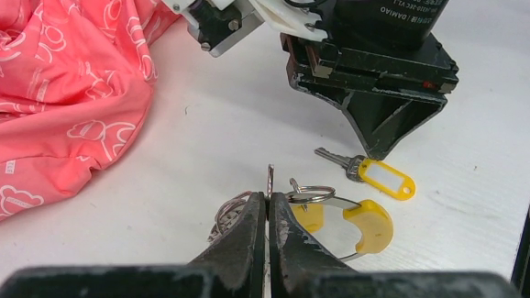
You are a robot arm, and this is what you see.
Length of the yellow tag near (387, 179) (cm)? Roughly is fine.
Roughly 5cm.
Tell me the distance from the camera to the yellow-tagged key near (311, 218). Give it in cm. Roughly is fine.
The depth is 18cm.
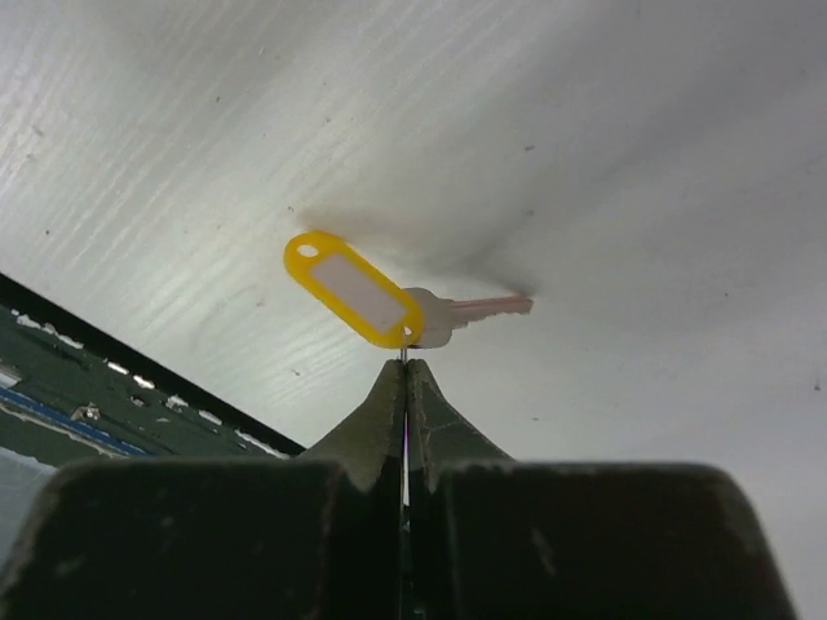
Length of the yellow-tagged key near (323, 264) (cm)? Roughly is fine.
Roughly 5cm.
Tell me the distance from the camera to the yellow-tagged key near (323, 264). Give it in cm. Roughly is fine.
The depth is 15cm.
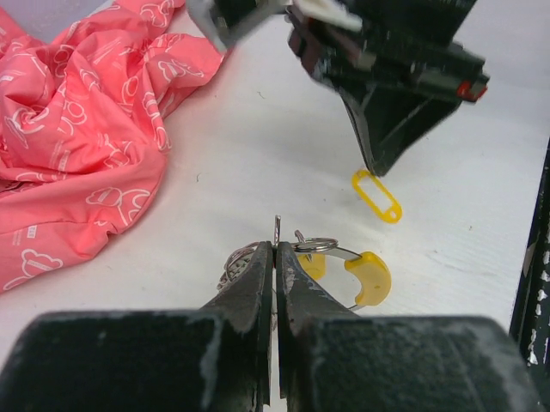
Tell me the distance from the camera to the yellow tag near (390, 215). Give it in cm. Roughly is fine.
The depth is 31cm.
